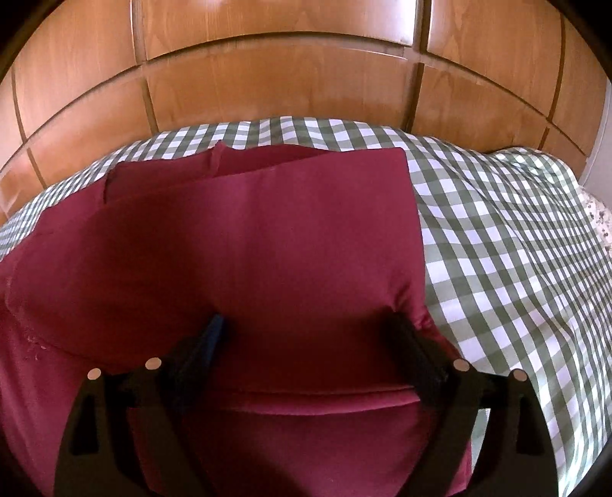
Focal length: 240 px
As the crow flies, the green-and-white checked sheet at (x=497, y=237) to the maroon garment at (x=268, y=237) is 20 cm.
The distance between the camera and the green-and-white checked sheet at (x=497, y=237) comes out to 16 cm.
Relative to the camera, the maroon garment at (x=268, y=237) sits at a depth of 12 cm.
Between the spot at pixel (x=506, y=248) and the spot at pixel (x=391, y=248), the one more in the foreground is the spot at pixel (x=391, y=248).
The spot at pixel (x=322, y=60) sits 23 cm from the camera.
A string stretched from the spot at pixel (x=212, y=188) to the spot at pixel (x=503, y=319) would measure 21 cm.
